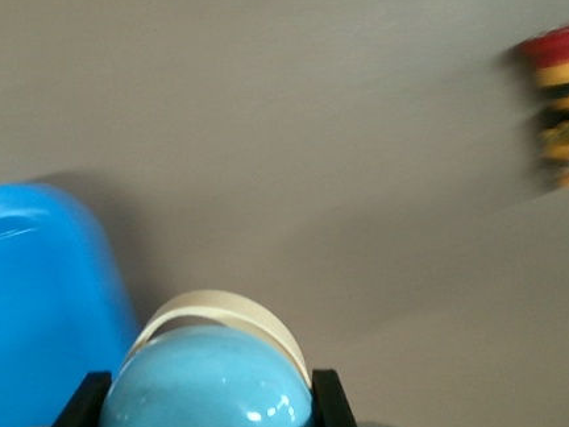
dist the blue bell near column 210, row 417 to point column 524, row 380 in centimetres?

24.1

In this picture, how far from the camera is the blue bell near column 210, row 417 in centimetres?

11.7

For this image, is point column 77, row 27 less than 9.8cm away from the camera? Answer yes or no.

No.

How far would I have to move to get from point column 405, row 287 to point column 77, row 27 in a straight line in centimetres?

21.4

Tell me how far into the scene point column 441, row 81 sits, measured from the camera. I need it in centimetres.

26.7

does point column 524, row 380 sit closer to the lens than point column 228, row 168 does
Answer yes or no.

No.

